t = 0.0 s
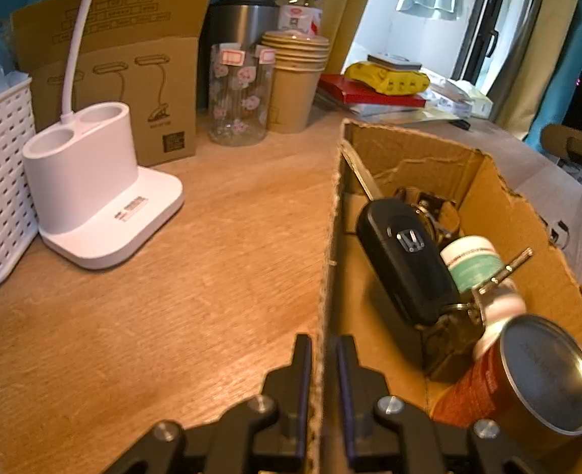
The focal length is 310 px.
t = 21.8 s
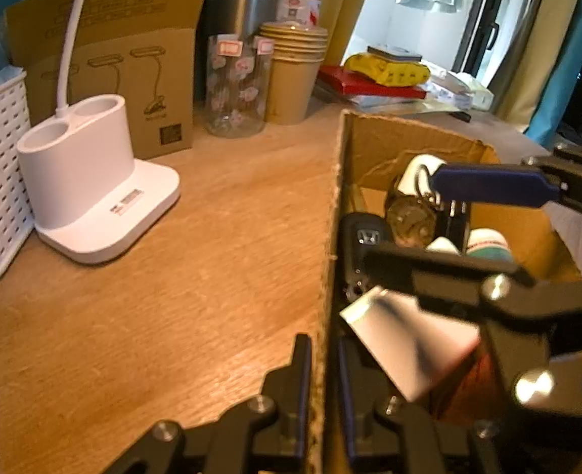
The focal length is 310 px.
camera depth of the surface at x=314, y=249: 19.5 centimetres
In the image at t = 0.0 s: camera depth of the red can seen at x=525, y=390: 6.8 centimetres
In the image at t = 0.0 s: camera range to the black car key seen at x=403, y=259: 12.7 centimetres
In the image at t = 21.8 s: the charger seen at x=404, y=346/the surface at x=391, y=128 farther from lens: the surface at x=391, y=128
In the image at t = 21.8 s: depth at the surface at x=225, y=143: 29.4 centimetres
